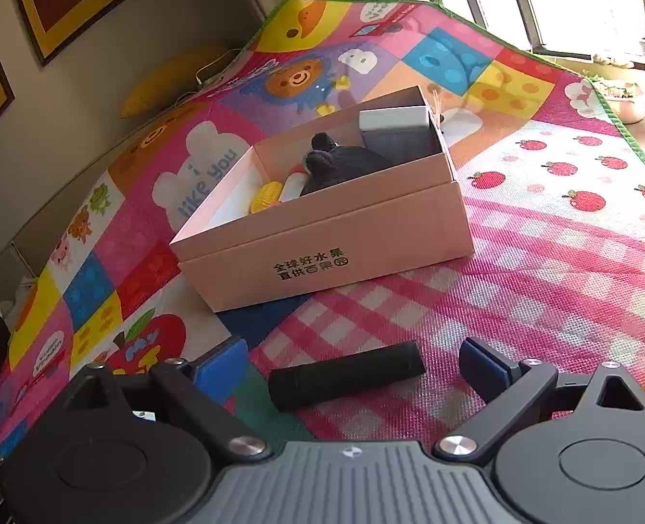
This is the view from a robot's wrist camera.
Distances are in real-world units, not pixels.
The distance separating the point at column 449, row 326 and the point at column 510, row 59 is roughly forty-four centimetres.
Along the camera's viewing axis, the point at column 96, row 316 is forty-two centimetres out.
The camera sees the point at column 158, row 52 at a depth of one hundred five centimetres.
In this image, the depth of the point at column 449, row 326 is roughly seventeen centimetres.
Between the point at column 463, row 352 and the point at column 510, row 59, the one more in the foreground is the point at column 463, row 352.
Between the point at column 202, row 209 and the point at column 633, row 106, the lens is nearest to the point at column 202, row 209.
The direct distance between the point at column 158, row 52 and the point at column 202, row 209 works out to one hundred seventeen centimetres.
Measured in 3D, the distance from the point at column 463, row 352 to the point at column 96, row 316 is forty-seven centimetres.
